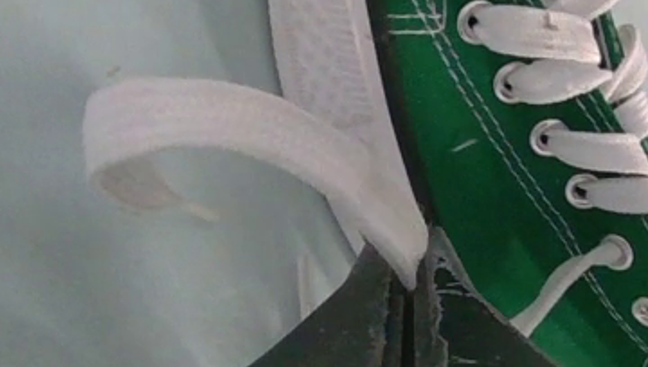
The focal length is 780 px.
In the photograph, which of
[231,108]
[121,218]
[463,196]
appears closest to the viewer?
[231,108]

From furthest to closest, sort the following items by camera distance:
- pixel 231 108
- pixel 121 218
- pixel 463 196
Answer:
pixel 463 196
pixel 121 218
pixel 231 108

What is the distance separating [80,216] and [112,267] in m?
0.011

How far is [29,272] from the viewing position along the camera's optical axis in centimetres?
13.6

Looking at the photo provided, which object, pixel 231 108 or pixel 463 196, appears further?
pixel 463 196

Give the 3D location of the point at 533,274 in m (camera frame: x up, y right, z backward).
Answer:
(-0.022, 0.051, -0.184)

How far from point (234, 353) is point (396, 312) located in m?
0.075

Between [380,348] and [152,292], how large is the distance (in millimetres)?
76

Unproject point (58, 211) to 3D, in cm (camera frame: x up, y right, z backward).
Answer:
(-0.5, -4.5, -13.9)

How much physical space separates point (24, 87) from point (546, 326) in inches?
4.96

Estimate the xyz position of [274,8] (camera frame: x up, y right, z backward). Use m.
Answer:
(0.037, -0.010, -0.165)

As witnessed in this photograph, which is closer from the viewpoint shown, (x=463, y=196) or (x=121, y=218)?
(x=121, y=218)

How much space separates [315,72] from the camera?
16.1 centimetres

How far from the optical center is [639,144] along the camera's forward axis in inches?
6.85

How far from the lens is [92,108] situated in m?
0.137

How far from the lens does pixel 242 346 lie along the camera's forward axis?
0.169 metres

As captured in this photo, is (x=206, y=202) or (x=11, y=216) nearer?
(x=11, y=216)

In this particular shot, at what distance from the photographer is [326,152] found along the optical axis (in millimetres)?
129

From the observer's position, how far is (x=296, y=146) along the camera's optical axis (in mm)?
128

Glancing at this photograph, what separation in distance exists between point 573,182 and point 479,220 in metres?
0.024

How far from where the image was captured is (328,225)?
0.615ft

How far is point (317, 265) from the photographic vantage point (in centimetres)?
18.5
